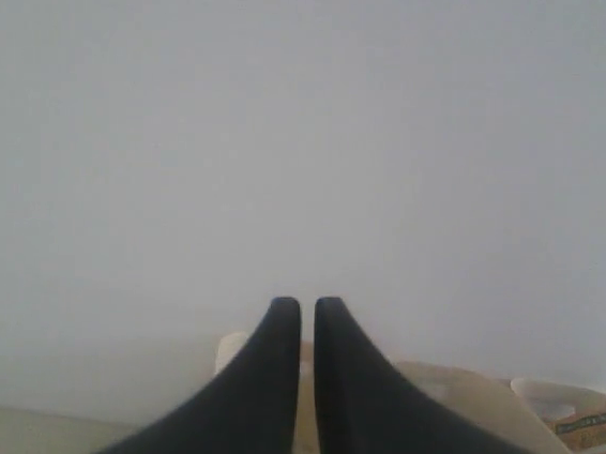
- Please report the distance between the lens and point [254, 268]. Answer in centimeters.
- 61.7 centimeters.
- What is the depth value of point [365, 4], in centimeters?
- 50.2 centimeters.
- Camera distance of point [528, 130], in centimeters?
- 55.1 centimeters.
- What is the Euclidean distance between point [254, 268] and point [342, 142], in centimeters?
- 17.9 centimeters.
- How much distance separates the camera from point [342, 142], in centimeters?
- 55.7 centimeters.
